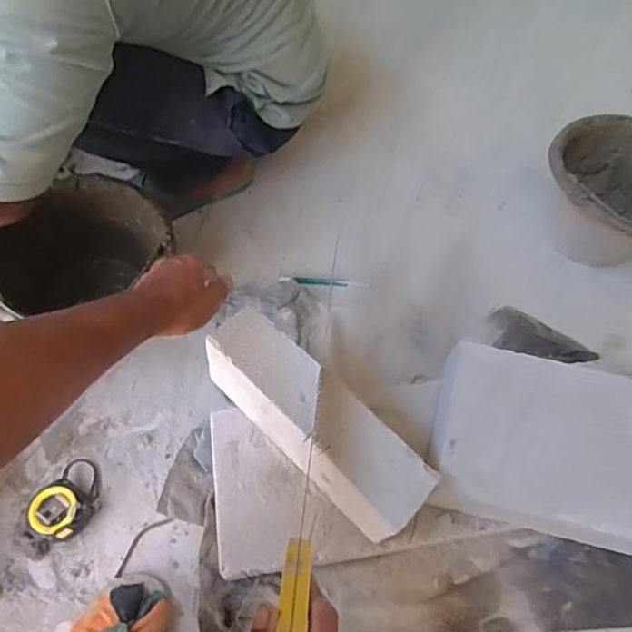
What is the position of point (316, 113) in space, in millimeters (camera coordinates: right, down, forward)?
(1, -412, 1089)

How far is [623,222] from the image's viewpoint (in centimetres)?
78.1

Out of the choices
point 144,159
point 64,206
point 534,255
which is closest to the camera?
point 64,206

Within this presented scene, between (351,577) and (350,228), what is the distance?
0.553 m

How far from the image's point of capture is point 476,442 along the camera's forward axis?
618mm

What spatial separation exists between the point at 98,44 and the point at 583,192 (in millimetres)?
676

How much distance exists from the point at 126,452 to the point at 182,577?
0.184m

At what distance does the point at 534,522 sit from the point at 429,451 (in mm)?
148

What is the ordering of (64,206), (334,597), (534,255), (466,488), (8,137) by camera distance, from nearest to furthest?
1. (8,137)
2. (466,488)
3. (334,597)
4. (64,206)
5. (534,255)

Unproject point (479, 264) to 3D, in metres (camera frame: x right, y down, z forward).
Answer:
(0.281, -0.088, 0.919)

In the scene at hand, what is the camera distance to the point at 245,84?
744 mm

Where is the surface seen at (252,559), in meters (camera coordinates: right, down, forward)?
(-0.073, 0.283, 0.623)

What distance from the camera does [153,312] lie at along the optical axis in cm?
45.0

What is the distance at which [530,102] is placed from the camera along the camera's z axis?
1.130m

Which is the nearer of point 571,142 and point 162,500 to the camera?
point 162,500

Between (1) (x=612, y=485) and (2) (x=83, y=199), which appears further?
(2) (x=83, y=199)

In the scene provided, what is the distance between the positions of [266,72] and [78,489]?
0.614m

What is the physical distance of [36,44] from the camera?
503 mm

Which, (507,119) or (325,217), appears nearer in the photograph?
(325,217)

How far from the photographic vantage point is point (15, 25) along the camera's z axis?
1.617 feet

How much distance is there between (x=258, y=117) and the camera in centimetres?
79.2

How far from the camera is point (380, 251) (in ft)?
3.000

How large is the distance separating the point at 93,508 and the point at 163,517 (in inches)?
3.60
